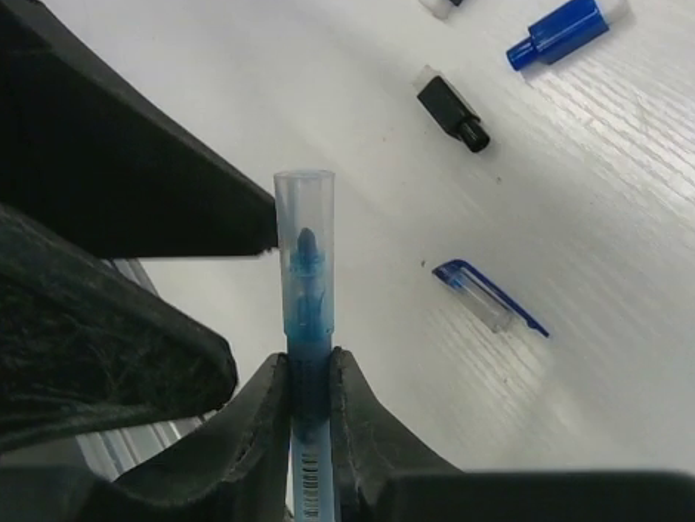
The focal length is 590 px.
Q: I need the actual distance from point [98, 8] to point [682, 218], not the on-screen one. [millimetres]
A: 408 mm.
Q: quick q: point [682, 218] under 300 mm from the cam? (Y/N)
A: Y.
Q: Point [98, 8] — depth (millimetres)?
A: 424 mm.
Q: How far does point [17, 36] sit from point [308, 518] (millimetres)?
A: 136 mm.
